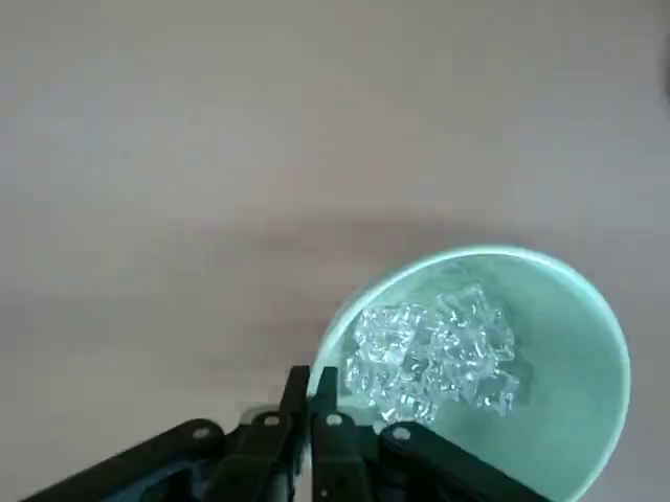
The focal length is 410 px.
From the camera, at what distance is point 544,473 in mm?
157

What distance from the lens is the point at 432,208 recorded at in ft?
0.967

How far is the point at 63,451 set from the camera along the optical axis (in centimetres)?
29.7

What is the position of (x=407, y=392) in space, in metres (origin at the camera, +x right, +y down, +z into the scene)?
(0.033, 0.063, 0.188)

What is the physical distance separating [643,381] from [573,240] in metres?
0.141

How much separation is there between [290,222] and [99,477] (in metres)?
0.213

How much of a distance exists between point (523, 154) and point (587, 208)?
6.8cm

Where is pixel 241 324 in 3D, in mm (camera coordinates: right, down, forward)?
(-69, 49, 293)

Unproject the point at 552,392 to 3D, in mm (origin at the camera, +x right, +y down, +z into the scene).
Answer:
(89, 56, 166)

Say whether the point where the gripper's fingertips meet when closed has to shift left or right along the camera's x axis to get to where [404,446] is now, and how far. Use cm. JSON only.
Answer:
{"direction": "right", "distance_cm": 2.5}

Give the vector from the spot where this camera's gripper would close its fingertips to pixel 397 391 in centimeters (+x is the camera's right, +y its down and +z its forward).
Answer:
(3.6, 1.2, 3.1)

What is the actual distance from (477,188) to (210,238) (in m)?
0.194

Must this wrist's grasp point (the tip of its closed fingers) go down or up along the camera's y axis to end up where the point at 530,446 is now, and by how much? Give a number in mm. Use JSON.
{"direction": "down", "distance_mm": 27}

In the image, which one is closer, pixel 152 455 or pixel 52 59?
pixel 152 455

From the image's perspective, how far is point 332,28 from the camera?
268 millimetres

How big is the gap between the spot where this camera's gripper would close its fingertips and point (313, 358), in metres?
0.147

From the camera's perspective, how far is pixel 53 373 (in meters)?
0.287

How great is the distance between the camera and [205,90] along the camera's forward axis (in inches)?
10.48

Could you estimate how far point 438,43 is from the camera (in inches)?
10.87

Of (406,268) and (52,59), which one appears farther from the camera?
(52,59)

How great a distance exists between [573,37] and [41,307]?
16.45 inches

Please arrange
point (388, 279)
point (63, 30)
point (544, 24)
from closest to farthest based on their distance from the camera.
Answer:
point (388, 279), point (63, 30), point (544, 24)

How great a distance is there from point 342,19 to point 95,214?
211 mm

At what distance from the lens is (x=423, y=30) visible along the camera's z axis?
274 millimetres

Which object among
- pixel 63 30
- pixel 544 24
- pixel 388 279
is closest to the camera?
pixel 388 279

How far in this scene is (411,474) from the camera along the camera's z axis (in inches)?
3.82

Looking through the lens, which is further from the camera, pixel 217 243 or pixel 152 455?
pixel 217 243
